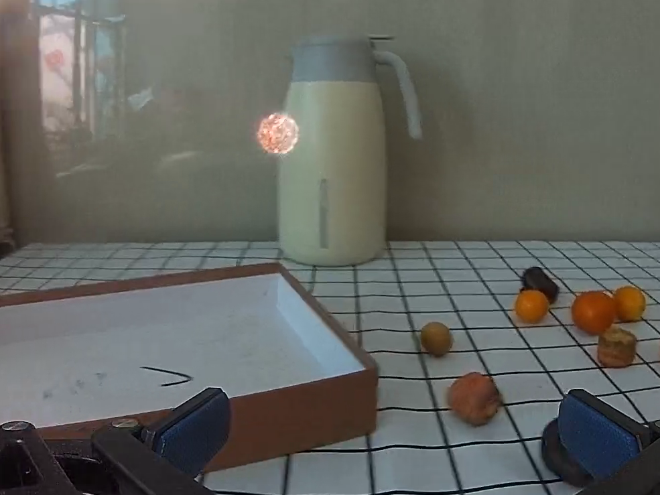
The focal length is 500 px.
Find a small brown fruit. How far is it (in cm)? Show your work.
Position in the image: (472, 394)
Opposite edges: (462, 376), (486, 423)
Apparent size = √((486 − 462)² + (423 − 376)²) = 53 px
Physical size ≈ 3.3 cm
Distance = focal length × physical size ÷ apparent size = 500 × 3.3 ÷ 53 = 31.1 cm
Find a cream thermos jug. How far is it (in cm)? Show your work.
Position in the image: (331, 179)
Opposite edges: (336, 264), (363, 36)
Apparent size = √((363 − 336)² + (264 − 36)²) = 230 px
Physical size ≈ 26.8 cm
Distance = focal length × physical size ÷ apparent size = 500 × 26.8 ÷ 230 = 58.3 cm
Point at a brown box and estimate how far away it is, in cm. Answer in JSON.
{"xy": [67, 361], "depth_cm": 33.5}
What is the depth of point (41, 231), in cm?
66.8
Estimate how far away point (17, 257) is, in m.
0.575
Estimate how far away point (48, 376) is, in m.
0.312
